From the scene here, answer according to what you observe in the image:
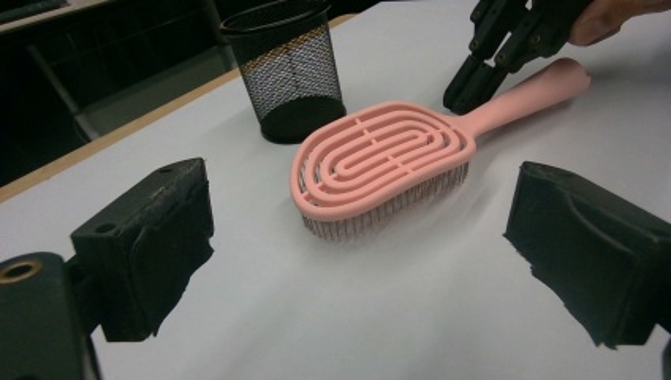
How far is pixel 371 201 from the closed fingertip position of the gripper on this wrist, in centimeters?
7.0

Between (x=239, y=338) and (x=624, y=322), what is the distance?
15.3cm

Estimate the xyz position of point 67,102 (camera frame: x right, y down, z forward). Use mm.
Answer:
(-1087, -357, 1380)

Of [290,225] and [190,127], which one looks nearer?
[290,225]

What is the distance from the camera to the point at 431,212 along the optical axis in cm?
20.9

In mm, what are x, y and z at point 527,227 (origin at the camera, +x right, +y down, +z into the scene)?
(48, 9, 85)

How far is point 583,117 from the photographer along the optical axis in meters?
0.254

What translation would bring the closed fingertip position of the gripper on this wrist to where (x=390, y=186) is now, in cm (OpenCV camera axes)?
(1.9, -0.4, 7.3)

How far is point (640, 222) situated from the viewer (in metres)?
0.062

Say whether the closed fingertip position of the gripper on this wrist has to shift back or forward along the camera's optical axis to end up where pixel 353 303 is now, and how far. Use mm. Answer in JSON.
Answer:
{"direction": "forward", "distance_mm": 60}

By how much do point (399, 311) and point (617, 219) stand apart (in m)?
0.115

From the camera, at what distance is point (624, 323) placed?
0.063 meters

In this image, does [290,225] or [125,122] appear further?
[125,122]

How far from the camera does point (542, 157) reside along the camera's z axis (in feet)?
0.751

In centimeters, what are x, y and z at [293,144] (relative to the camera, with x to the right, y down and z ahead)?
(-3.7, -4.0, 30.2)

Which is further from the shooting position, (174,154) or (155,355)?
(174,154)

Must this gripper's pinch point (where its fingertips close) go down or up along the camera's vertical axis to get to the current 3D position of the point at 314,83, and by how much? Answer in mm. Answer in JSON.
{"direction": "up", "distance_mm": 89}

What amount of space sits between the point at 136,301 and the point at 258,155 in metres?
0.234

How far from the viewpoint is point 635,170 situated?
0.205 metres

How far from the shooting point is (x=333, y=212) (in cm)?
18.1

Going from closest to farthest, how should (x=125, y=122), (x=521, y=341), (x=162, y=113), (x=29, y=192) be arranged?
(x=521, y=341) < (x=29, y=192) < (x=162, y=113) < (x=125, y=122)

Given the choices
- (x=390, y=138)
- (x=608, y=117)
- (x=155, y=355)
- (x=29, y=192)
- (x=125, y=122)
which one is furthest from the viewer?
(x=125, y=122)

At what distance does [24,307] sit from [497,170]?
0.235 m

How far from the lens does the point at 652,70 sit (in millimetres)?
288

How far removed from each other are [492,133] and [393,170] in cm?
11.3

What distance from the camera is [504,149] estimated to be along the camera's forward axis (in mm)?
242

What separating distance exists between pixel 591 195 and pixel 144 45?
1.906m
